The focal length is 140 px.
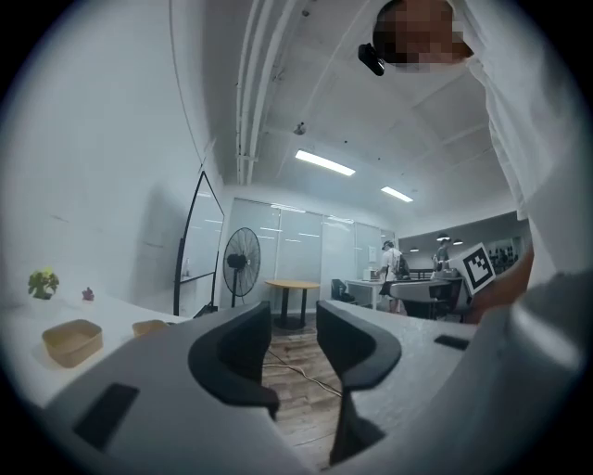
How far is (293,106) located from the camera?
202.6 cm

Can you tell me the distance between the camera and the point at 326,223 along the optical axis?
11.854 ft

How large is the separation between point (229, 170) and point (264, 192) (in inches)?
40.28

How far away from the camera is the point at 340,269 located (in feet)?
11.439

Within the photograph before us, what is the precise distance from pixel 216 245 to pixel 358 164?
3.885 m

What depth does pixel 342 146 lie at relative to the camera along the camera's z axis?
2.907 metres

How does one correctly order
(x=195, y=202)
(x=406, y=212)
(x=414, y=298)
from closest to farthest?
(x=414, y=298) → (x=195, y=202) → (x=406, y=212)

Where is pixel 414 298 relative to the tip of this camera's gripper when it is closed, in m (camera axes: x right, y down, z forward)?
(0.180, 0.046, 0.059)

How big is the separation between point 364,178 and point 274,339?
4.647 m

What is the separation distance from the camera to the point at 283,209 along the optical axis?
3280mm

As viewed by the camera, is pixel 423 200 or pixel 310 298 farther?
pixel 423 200

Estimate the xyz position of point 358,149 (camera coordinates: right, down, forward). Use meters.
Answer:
(1.553, -2.098, 2.957)

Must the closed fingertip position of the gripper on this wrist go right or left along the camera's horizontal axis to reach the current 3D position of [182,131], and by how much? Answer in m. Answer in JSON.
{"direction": "left", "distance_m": 0.990}

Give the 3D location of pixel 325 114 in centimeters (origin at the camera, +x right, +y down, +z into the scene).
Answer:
(59.9, -234.6, 219.1)

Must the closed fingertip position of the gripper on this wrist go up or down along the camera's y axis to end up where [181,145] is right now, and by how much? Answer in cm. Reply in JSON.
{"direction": "up", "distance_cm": 86.1}

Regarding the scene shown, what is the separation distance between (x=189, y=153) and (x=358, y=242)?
4.156 m

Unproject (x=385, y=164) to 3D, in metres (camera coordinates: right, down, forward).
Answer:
(2.548, -1.976, 3.274)

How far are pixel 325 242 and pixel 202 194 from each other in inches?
115.82

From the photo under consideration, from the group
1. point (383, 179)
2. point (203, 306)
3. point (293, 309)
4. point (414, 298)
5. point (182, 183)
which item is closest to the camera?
point (414, 298)

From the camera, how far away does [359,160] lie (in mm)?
3296

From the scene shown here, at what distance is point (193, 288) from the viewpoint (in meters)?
1.740

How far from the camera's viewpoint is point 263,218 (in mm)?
3068

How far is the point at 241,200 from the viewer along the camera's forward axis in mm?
2969

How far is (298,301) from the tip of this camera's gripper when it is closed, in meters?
3.115

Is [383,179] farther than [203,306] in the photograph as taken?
Yes

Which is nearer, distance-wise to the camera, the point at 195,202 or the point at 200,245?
the point at 195,202

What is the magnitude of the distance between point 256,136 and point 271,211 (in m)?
1.671
